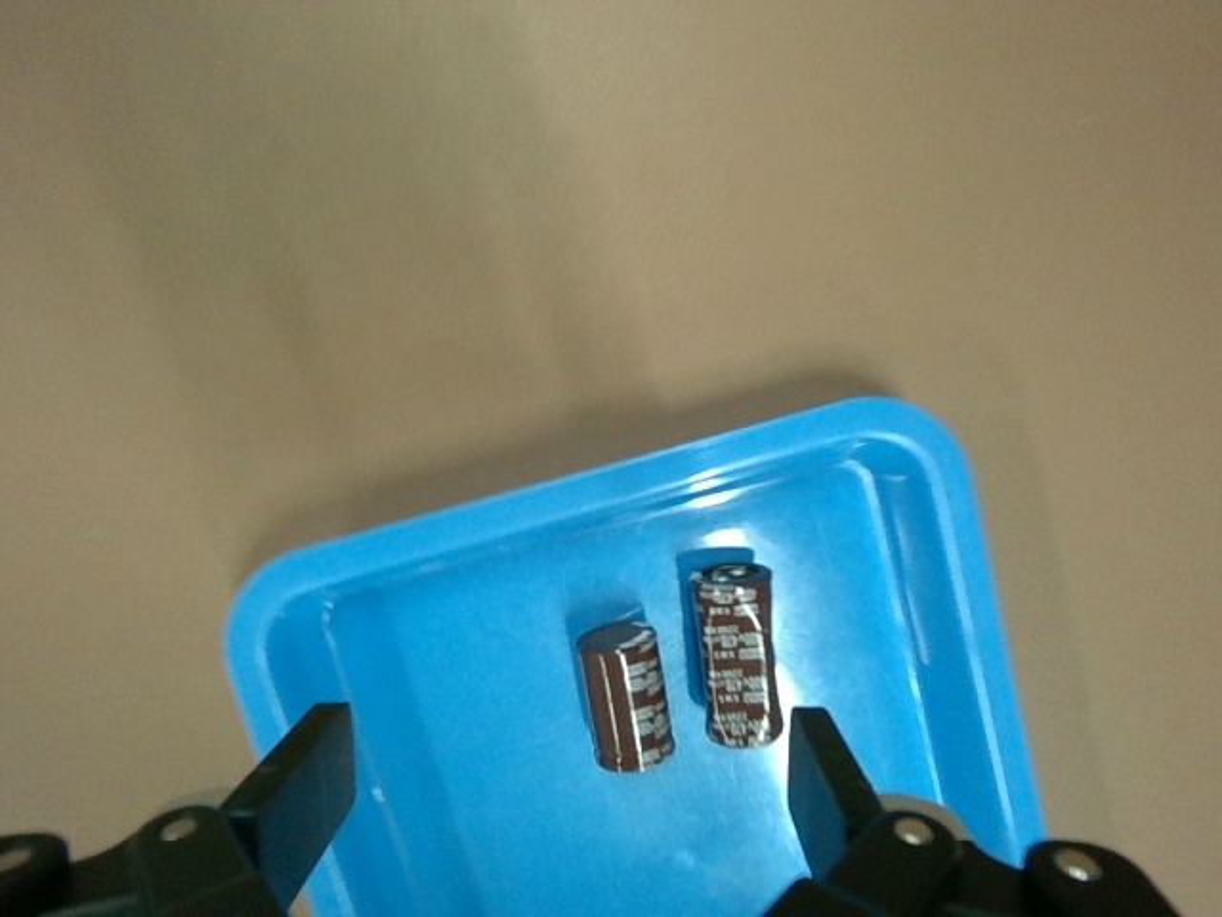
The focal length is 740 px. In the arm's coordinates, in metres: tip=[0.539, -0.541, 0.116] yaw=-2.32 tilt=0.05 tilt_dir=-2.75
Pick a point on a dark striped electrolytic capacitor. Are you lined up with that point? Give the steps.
Dark striped electrolytic capacitor: at (621, 663)
Where the gripper would land: (576, 597)
Offset right in the image ≈ 0.016 m
Offset up in the image ≈ -0.015 m
Image right, in the arm's axes = (cos(yaw), sin(yaw)) = (cos(-2.32), sin(-2.32)) = (-0.681, -0.732)
Image up, in the arm's axes = (-sin(yaw), cos(yaw)) = (0.732, -0.681)
Move = offset right × image right + offset up × image up = 0.016 × (-0.681, -0.732) + (-0.015) × (0.732, -0.681) = (-0.022, -0.001) m
Target = tip + move = (0.539, -0.541) + (-0.022, -0.001) = (0.517, -0.542) m
Distance to move = √((-0.022)² + (-0.001)²) = 0.022 m
Lined up (within 0.02 m)? 0.022 ≥ 0.02, so no
